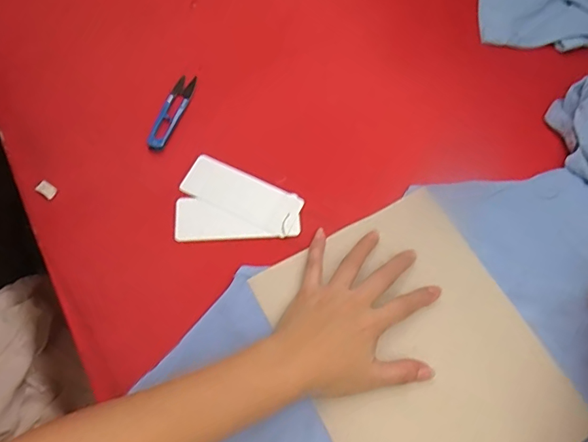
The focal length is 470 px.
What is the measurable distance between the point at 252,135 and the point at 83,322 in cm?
24.7

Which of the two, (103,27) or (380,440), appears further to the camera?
(103,27)

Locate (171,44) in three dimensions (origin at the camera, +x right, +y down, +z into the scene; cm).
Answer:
(-14.1, -20.2, 54.4)

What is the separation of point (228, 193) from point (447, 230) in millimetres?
221

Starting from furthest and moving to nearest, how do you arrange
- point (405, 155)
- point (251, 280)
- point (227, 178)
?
point (405, 155) > point (227, 178) > point (251, 280)

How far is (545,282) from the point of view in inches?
17.42

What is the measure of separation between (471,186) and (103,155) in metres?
0.376

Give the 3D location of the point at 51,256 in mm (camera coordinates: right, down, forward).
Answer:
(-232, 34, 452)

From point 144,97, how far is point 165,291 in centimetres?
21.5

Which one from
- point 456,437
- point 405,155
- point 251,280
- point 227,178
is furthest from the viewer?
point 405,155

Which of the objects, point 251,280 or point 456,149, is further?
point 456,149

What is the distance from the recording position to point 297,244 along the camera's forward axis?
1.492ft

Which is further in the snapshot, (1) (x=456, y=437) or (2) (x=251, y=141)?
(2) (x=251, y=141)

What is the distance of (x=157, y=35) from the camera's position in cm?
54.6

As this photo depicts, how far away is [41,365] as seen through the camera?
1.904 feet

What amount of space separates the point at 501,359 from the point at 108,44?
0.508 m

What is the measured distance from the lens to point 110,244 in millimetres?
455

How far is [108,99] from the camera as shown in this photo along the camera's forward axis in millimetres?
499

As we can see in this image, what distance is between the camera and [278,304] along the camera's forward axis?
43.8cm

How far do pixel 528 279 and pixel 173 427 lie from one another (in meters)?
0.339

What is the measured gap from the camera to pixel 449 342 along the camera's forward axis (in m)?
0.419

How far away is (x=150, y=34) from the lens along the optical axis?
0.544 meters

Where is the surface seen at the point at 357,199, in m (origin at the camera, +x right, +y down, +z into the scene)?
(0.067, -0.023, 0.499)
